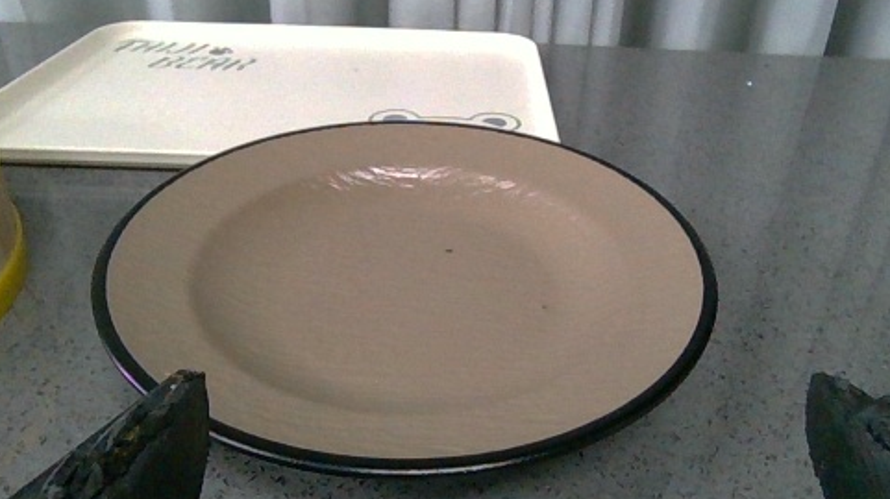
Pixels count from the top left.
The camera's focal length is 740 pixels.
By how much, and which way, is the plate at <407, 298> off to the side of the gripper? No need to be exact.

My estimate is 2 centimetres to the left.

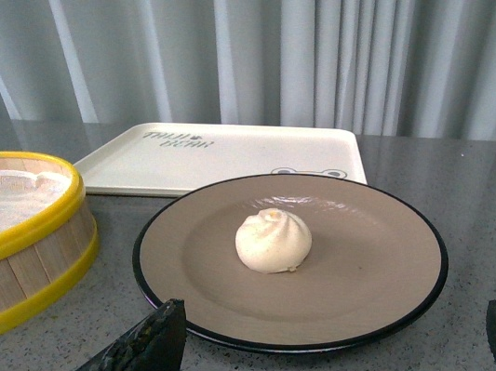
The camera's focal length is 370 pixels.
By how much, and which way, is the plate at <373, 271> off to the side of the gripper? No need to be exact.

My estimate is 5 centimetres to the right.

